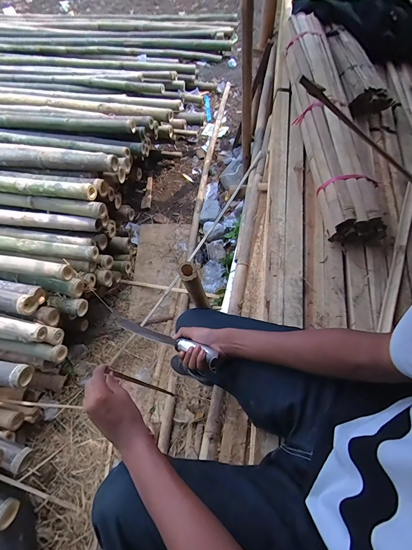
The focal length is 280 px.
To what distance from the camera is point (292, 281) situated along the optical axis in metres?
0.749

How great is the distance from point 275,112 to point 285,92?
0.076m

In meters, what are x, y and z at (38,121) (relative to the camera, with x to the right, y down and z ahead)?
(-1.014, -0.927, 1.708)

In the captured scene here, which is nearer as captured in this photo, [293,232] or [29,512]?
[293,232]

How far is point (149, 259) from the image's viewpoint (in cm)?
182.2

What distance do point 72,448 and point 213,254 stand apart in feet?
4.014

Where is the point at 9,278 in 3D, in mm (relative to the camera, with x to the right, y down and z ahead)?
(-924, 17, 1333)

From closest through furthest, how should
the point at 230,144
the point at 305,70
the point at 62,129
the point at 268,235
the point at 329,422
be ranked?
the point at 329,422
the point at 268,235
the point at 305,70
the point at 62,129
the point at 230,144

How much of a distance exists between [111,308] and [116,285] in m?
0.142

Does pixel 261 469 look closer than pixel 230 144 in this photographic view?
Yes

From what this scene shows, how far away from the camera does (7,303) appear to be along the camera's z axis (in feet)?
3.765

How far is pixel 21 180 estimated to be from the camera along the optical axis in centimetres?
136.6

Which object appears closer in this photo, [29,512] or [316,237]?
[316,237]

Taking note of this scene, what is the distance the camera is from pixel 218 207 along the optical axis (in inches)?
76.14

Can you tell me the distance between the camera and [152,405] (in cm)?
138.6

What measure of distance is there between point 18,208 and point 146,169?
3.620ft

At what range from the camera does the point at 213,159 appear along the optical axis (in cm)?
227.6

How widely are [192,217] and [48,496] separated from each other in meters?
1.662

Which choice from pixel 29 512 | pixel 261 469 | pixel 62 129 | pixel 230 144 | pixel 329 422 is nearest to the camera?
pixel 329 422

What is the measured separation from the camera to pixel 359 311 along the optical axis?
73.4 cm

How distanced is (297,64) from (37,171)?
1322 millimetres

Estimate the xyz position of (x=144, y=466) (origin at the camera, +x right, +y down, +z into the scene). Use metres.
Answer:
(-0.088, 0.275, 0.407)

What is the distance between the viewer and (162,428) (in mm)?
1310
